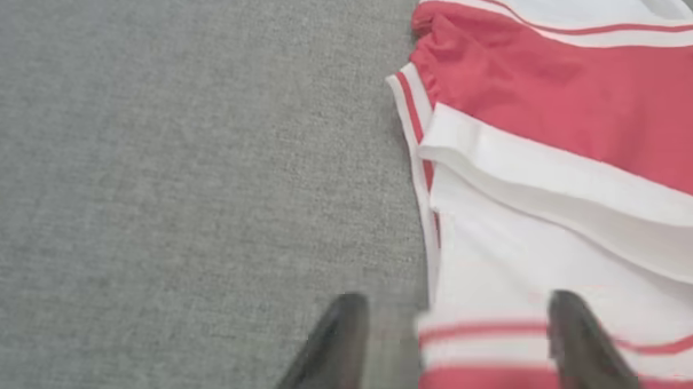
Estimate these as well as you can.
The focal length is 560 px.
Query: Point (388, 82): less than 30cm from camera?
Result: Yes
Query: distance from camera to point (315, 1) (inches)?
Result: 9.7in or so.
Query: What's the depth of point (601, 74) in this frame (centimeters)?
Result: About 23.0cm.
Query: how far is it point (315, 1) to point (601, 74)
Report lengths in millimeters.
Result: That's roughly 123mm.
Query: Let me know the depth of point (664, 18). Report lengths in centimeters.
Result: Somewhere near 26.2cm.
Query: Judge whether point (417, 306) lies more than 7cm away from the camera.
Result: Yes
